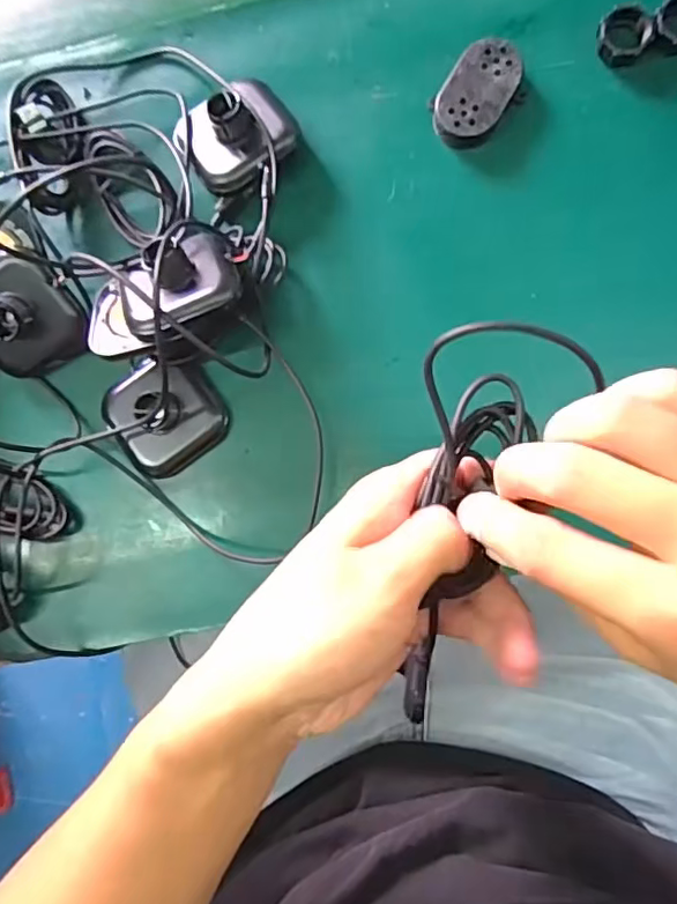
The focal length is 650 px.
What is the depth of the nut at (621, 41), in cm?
33.6
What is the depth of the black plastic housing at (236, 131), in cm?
34.8
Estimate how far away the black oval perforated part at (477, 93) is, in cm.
34.4
